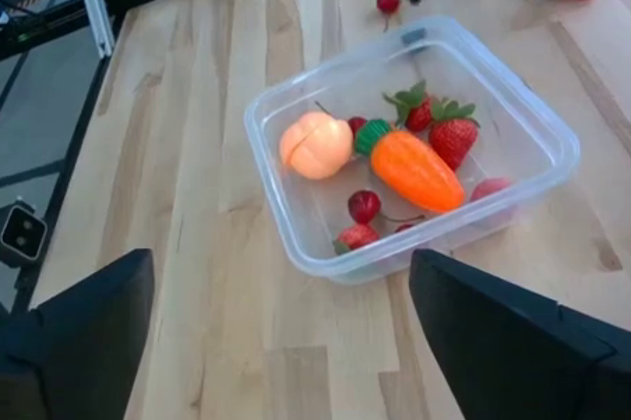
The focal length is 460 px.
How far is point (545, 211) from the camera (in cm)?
28.9
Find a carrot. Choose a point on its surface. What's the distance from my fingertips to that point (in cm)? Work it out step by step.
Where the fingertips would meet: at (295, 269), depth ≈ 10.9 cm
Carrot: at (411, 166), depth ≈ 30.3 cm
Ahead = object depth − fingertip depth = 30.3 − 10.9 = 19.4 cm
Right of the fingertips ≈ 9.6 cm
Down from the fingertips ≈ -3.5 cm
Straight-line distance = √(ahead² + right² + down²) = √(19.4² + 9.6² + (-3.5)²) = 21.9 cm
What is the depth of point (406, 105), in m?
0.34
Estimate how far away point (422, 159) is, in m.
0.30
